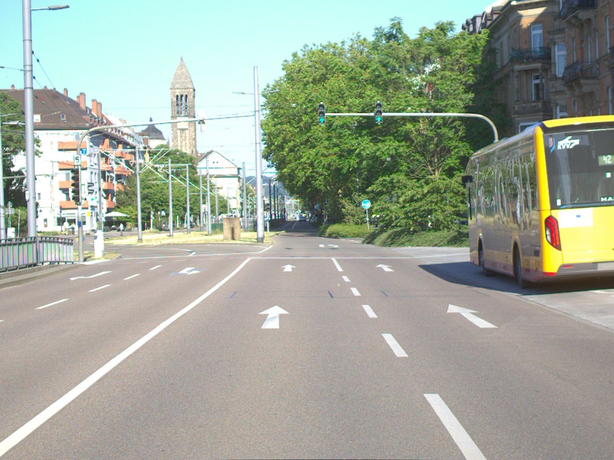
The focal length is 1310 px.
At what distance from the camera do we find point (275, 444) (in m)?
8.87

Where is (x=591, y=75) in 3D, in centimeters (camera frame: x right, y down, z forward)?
(1474, -793, 6787)

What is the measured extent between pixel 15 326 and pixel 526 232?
11.6 m

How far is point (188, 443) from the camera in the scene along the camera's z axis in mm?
8866

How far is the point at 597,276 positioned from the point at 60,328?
10527 mm

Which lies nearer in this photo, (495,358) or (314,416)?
(314,416)

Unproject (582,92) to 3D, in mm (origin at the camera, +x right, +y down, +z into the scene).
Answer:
(14969, -7402, 71239)

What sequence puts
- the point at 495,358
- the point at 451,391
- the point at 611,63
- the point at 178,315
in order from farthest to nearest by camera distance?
the point at 611,63 > the point at 178,315 > the point at 495,358 > the point at 451,391

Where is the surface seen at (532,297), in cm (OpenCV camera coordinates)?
(422, 125, 2458)

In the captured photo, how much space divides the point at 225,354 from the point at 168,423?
4775 millimetres

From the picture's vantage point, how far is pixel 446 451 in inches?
333

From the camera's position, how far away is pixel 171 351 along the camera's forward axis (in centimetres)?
1494

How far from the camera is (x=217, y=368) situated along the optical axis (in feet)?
43.3

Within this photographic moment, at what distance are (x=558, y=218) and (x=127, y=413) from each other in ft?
49.2

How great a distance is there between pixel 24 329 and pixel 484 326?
6831mm

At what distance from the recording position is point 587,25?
71.3m

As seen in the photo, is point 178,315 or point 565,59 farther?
point 565,59

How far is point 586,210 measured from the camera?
2390cm

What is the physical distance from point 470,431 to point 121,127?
44.3 meters

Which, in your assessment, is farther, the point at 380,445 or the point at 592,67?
the point at 592,67

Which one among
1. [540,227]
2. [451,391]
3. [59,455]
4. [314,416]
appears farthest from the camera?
[540,227]

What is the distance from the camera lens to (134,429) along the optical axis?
9.46 m

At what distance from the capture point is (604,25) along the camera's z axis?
67792mm
